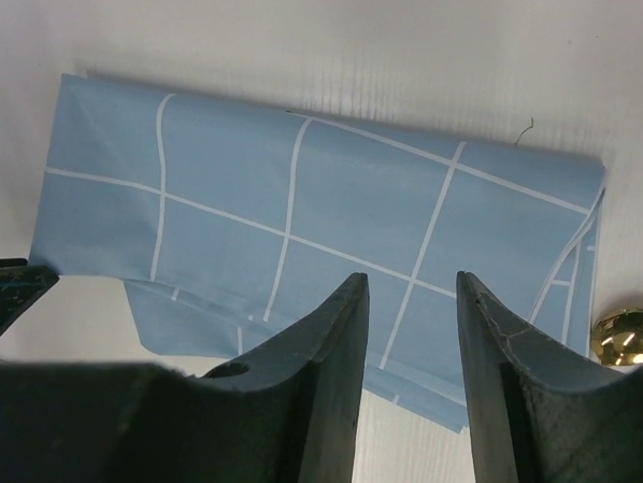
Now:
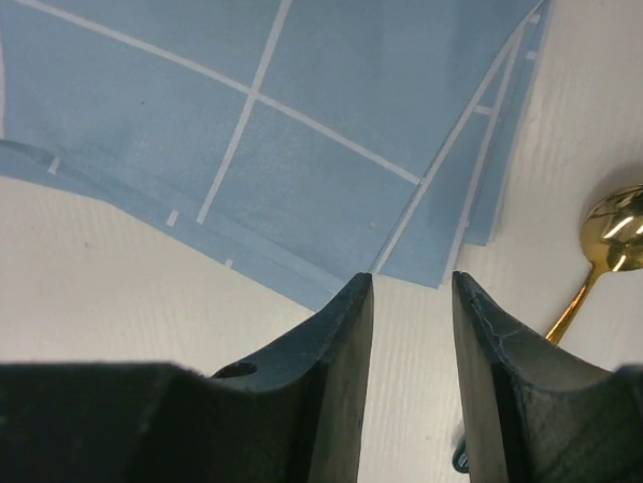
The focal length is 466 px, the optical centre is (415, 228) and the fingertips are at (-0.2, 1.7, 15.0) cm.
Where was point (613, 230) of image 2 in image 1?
[605, 341]
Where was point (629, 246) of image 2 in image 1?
[623, 354]
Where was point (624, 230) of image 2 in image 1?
[614, 342]
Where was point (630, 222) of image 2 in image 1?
[616, 337]
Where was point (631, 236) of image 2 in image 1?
[621, 347]
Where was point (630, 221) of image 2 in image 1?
[616, 336]
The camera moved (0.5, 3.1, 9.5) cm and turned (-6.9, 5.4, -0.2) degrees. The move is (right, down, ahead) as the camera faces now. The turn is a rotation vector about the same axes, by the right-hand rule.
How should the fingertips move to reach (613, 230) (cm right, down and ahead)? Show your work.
In image 1: (605, 341)
Lens distortion: small
Corrected for the turn = (605, 341) rotated by (6.9, -5.4, 0.2) degrees = (552, 281)
Parallax in x = 552 - 613 = -61 px
Pixels from centre = 552 - 415 = 137 px
Depth = (focal length * move right - pixels from centre * move ahead) / parallax = (466 * 0.5 - 137 * 9.5) / (-61) = (233 - 1301.5) / (-61) = -1068.5 / (-61) = 17.5 cm
Right of the camera = (x - centre x) * depth / focal length = (613 - 415) * 17.5 / 466 = 7.4 cm
Down from the camera = (y - centre y) * depth / focal length = (230 - 228) * 17.5 / 466 = 0.1 cm
Offset = (right, down, depth) - fingertips = (7.4, 0.1, 17.5) - (-0.2, 1.7, 15.0) = (7.6, -1.6, 2.5) cm
Would closing now pinch that exact spot? no
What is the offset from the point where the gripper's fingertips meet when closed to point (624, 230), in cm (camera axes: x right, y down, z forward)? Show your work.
In image 1: (614, 342)
Lens distortion: small
Corrected for the turn = (614, 342) rotated by (6.9, -5.4, 0.2) degrees = (560, 282)
Parallax in x = 560 - 624 = -64 px
Pixels from centre = 560 - 415 = 145 px
Depth = (focal length * move right - pixels from centre * move ahead) / parallax = (466 * 0.5 - 145 * 9.5) / (-64) = (233 - 1377.5) / (-64) = -1144.5 / (-64) = 17.9 cm
Right of the camera = (x - centre x) * depth / focal length = (624 - 415) * 17.9 / 466 = 8.0 cm
Down from the camera = (y - centre y) * depth / focal length = (230 - 228) * 17.9 / 466 = 0.1 cm
Offset = (right, down, depth) - fingertips = (8.0, 0.1, 17.9) - (-0.2, 1.7, 15.0) = (8.2, -1.6, 2.9) cm
Would closing now pinch that exact spot? no
